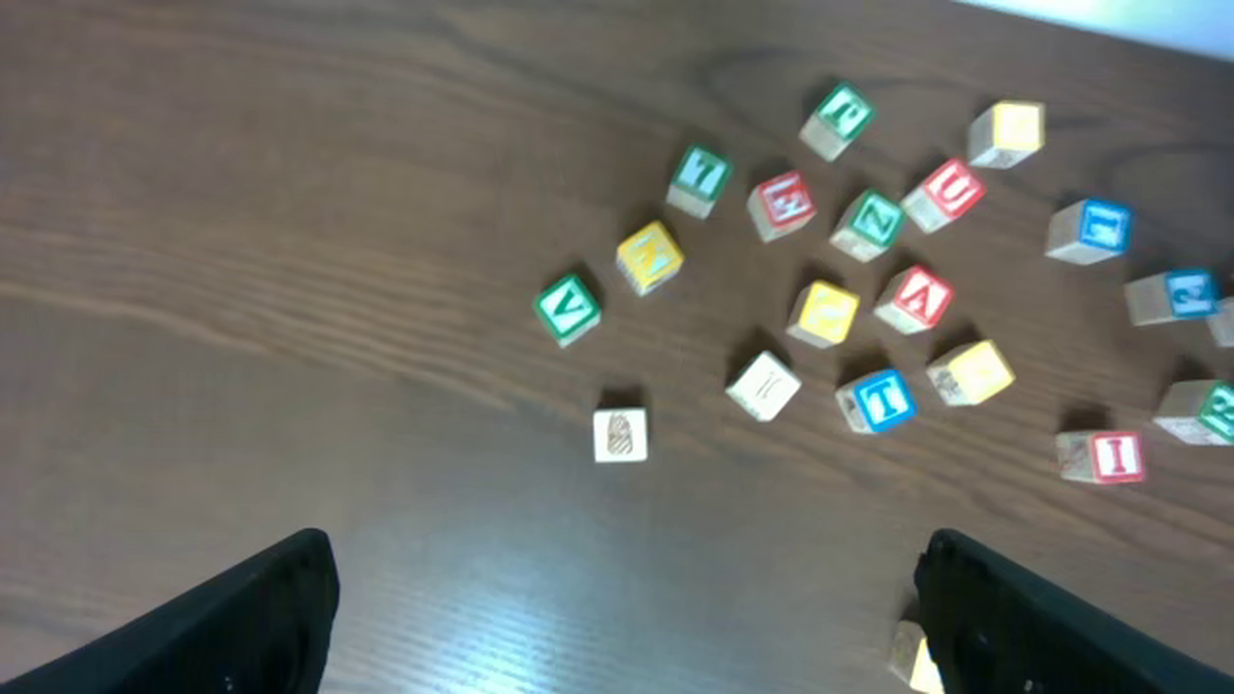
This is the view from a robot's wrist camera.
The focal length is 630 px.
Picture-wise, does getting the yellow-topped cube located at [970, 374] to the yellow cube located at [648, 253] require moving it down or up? up
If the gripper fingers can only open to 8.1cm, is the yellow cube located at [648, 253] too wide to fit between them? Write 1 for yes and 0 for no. 0
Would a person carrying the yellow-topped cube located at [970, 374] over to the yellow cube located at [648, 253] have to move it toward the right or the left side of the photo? left
